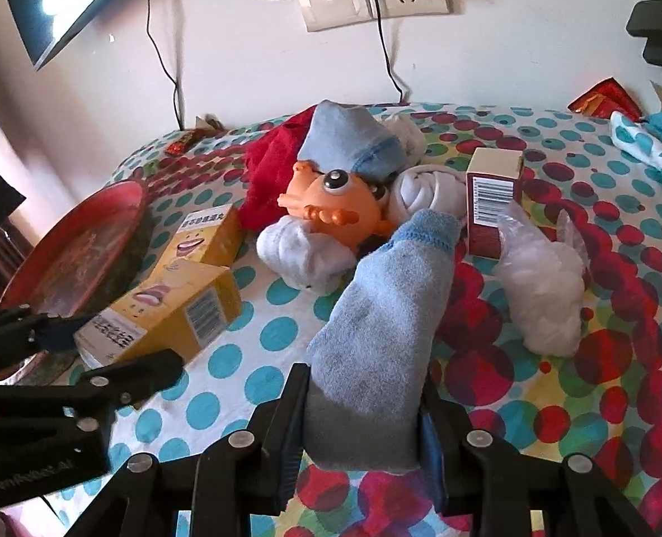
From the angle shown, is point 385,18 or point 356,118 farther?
point 385,18

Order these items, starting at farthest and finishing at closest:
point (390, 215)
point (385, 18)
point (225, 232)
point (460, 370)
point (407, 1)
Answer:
point (385, 18) → point (407, 1) → point (225, 232) → point (390, 215) → point (460, 370)

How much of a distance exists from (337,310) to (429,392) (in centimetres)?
4.2

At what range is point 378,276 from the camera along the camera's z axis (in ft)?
0.38

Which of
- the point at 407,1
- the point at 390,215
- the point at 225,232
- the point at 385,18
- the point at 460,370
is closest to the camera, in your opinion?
the point at 460,370

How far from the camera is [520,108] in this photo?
0.32 metres

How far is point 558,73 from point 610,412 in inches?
13.65

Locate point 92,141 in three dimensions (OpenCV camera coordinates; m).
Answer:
(-0.581, -0.312, 0.644)

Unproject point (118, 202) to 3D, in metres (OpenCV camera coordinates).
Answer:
(-0.309, -0.098, 0.425)

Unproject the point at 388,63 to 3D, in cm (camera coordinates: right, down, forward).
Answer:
(6.1, -24.1, 34.8)

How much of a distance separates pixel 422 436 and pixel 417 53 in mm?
387

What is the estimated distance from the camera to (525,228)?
14.5 centimetres

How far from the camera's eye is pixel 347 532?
116mm

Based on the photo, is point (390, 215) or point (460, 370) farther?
point (390, 215)

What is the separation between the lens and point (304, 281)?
0.19 metres

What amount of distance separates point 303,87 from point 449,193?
31.6 centimetres

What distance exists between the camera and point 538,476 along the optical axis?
5.9 cm

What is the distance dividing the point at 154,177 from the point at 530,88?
51.3cm

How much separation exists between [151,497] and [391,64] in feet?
1.40

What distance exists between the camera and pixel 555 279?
0.13 meters

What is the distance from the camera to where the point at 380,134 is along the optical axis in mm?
209

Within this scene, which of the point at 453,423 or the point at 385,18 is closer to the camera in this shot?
the point at 453,423

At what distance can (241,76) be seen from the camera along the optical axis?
0.43 meters
